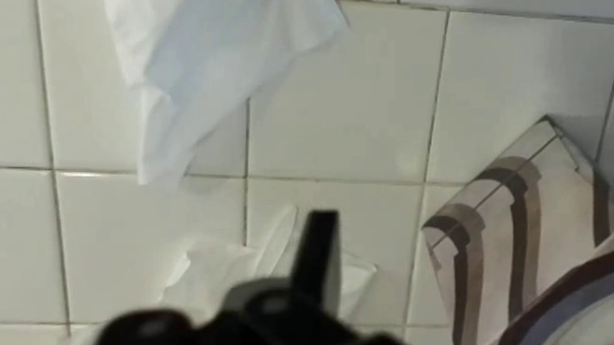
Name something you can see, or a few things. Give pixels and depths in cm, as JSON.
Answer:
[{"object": "tissue box", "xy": [517, 225], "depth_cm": 35.9}]

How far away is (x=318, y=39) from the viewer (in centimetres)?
38.9

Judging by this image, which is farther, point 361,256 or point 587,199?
point 361,256

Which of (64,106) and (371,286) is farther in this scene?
(371,286)

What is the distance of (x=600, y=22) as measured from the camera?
38.7 centimetres

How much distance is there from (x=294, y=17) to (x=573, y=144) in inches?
6.89

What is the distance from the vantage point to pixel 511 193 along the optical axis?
382 millimetres

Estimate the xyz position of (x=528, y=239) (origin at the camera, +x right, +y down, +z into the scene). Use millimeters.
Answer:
(114, 35, 344)

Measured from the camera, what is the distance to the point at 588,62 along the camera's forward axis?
0.397 m

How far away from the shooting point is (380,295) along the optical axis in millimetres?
471

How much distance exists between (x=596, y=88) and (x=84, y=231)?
12.96 inches

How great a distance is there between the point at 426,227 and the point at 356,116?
88mm

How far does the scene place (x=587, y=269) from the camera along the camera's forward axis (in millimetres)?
305

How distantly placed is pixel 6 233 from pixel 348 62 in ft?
0.767

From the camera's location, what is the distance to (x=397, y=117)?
414mm

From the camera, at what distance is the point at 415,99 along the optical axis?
1.340 feet

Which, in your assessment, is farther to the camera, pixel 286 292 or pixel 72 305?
pixel 72 305

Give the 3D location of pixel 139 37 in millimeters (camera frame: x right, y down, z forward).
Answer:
(-79, -65, 341)
